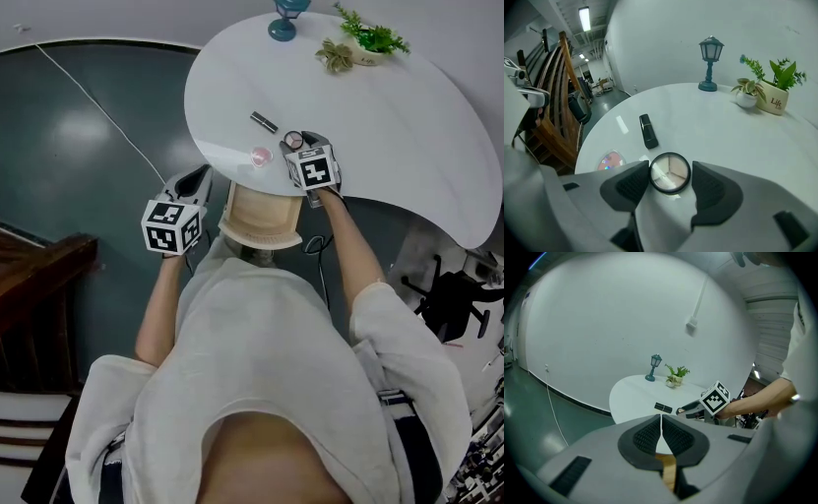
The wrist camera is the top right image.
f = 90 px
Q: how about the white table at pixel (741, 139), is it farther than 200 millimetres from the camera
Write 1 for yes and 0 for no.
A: 0
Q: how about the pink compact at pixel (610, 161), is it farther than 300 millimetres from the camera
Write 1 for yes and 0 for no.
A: 0
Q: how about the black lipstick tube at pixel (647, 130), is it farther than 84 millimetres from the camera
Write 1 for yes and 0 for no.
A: 1
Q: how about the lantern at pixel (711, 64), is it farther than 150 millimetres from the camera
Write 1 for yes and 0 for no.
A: 1
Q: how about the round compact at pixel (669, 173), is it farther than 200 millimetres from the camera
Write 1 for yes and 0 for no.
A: 0
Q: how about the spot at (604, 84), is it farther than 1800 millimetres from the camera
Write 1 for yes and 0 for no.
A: 1
